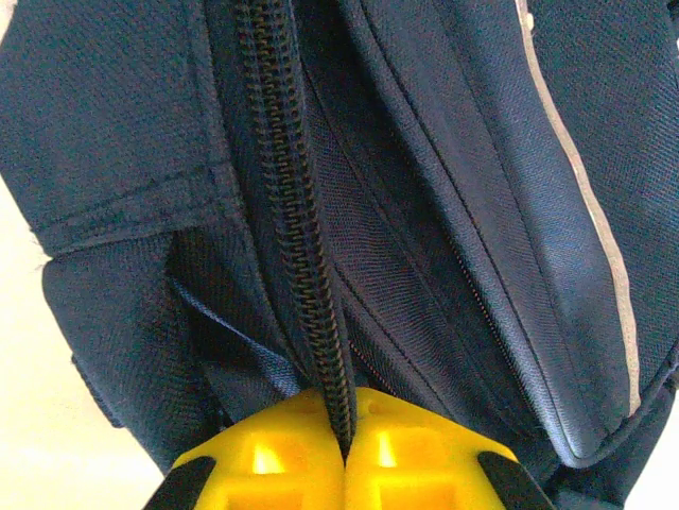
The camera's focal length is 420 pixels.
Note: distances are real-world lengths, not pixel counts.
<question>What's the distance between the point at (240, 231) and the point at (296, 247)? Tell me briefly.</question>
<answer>approx 1.0 centimetres</answer>
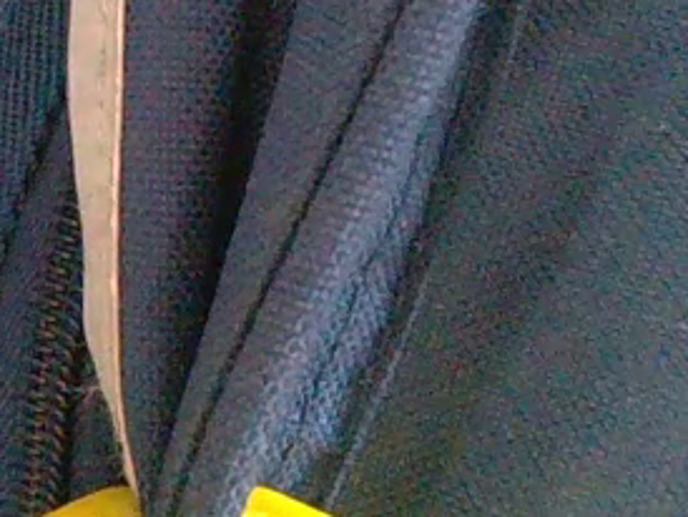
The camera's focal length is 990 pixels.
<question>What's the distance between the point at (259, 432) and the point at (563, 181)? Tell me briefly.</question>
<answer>approx 4.3 centimetres</answer>
